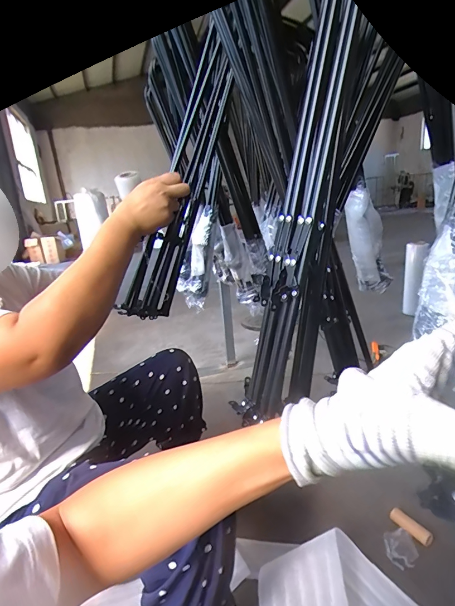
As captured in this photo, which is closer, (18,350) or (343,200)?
(18,350)

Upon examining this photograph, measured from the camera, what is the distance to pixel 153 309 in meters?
0.689

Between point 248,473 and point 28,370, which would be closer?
point 248,473

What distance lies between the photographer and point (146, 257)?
605 millimetres

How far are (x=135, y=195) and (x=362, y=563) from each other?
938mm

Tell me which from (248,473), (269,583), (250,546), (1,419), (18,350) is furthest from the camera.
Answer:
(250,546)

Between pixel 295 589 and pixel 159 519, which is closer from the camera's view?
pixel 159 519

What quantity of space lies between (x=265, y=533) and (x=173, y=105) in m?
1.450

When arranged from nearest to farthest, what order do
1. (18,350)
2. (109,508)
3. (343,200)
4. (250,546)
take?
(109,508)
(18,350)
(343,200)
(250,546)

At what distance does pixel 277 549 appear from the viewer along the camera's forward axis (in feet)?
3.049

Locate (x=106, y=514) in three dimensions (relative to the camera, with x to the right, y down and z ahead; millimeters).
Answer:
(-85, 148, 244)

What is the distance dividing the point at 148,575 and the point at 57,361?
37.0 cm

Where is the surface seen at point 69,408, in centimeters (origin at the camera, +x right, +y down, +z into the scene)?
(-31.9, 21.3, 70.3)

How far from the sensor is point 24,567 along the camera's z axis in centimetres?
20.7

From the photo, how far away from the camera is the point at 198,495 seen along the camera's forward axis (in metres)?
0.232

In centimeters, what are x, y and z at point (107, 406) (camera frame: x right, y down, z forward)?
(-30.5, 26.4, 88.6)

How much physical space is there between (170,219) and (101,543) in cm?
47.3

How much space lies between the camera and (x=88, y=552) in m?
0.241

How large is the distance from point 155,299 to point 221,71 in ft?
1.335

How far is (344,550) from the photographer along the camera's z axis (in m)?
0.820

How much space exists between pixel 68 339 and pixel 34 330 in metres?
0.044

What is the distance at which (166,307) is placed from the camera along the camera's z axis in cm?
67.4

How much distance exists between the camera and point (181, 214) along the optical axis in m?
0.636
